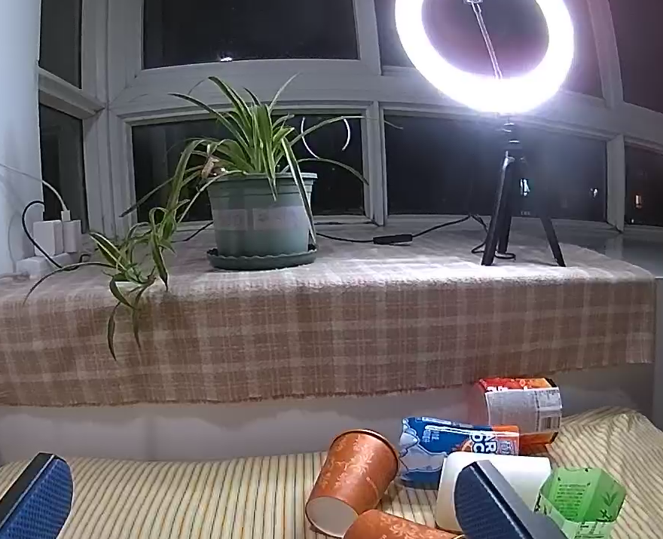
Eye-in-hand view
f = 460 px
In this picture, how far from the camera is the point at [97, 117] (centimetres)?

About 104.9 centimetres.

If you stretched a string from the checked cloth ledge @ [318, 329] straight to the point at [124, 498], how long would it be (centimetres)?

About 27.2 centimetres.

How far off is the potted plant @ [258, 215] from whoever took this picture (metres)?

About 0.563 metres.

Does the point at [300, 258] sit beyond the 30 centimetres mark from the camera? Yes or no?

Yes.

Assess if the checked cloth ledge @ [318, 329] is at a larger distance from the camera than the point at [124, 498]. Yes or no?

Yes.

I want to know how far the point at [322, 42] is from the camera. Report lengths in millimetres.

About 1179 millimetres.

